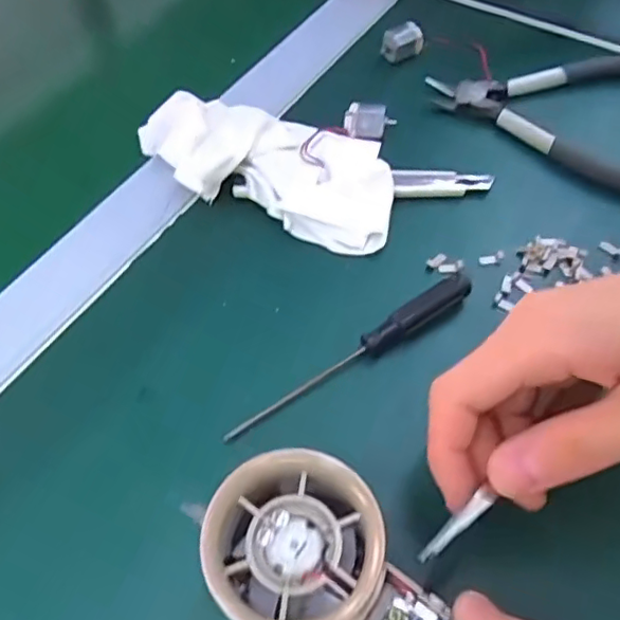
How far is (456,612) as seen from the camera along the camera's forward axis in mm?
202

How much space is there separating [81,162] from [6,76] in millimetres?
190

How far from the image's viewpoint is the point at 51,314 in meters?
0.315

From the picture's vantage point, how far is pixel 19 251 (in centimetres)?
102.5

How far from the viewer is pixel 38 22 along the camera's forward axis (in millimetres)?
952

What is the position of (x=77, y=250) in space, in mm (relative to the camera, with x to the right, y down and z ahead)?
(-123, -32, 333)

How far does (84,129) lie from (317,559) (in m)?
1.046

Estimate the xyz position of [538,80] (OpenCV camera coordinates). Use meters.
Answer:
(0.140, -0.140, 0.384)

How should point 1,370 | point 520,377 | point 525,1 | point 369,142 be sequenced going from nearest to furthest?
point 520,377, point 1,370, point 369,142, point 525,1

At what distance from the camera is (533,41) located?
441mm

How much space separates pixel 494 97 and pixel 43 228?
879mm

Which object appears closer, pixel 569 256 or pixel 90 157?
pixel 569 256

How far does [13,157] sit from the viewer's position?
99.9cm

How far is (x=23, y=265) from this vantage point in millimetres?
1031

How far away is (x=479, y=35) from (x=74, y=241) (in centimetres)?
32.1

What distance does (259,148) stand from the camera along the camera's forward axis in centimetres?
34.0

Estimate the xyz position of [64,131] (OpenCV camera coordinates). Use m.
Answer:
(-0.416, -0.302, 1.061)

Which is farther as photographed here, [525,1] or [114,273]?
[525,1]

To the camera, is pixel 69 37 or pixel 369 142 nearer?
pixel 369 142

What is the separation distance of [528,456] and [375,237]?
149mm

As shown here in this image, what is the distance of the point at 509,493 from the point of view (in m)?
0.210

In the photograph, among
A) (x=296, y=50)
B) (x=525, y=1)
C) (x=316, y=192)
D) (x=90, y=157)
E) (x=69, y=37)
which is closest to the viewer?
(x=316, y=192)
